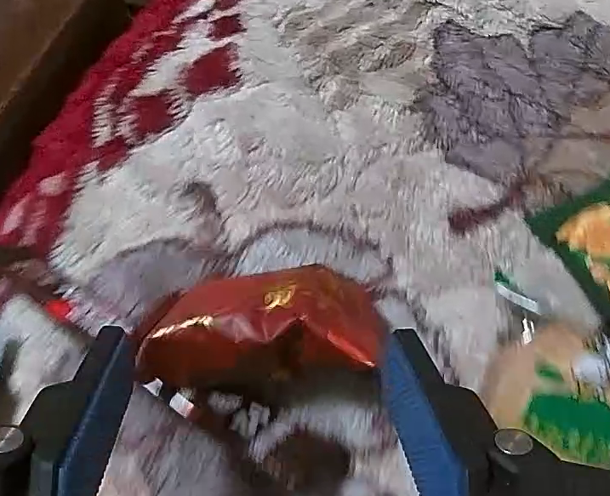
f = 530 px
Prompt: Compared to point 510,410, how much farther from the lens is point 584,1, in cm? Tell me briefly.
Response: Estimated 9.0cm.

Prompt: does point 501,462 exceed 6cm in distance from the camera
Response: Yes.

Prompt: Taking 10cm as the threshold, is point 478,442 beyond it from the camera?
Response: No.

